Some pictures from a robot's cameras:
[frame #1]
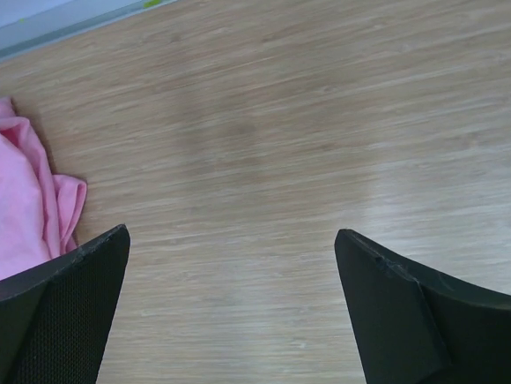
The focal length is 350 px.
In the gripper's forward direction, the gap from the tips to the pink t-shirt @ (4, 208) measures 12.5 cm.
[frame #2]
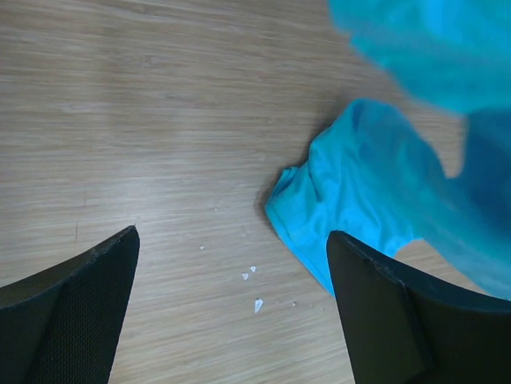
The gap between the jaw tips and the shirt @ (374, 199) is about 24.1 cm.
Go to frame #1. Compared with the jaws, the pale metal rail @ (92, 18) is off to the left.
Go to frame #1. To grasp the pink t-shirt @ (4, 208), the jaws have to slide left.
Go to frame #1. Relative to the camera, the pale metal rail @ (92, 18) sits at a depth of 33.2 cm.
